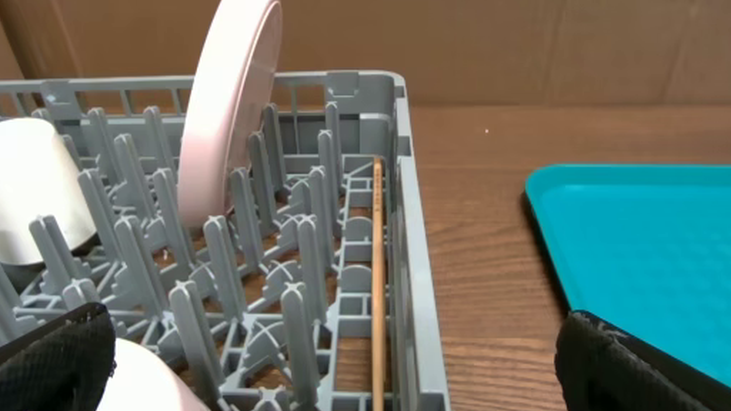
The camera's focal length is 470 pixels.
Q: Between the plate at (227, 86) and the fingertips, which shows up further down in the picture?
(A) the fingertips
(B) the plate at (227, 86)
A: (A)
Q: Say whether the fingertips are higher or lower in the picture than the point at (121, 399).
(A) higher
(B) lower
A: (A)
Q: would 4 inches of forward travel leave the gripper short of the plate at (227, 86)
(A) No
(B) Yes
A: (B)
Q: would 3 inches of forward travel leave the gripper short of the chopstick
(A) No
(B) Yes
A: (B)
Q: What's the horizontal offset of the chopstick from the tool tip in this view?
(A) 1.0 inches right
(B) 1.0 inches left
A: (A)
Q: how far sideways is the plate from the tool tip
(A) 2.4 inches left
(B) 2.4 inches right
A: (A)
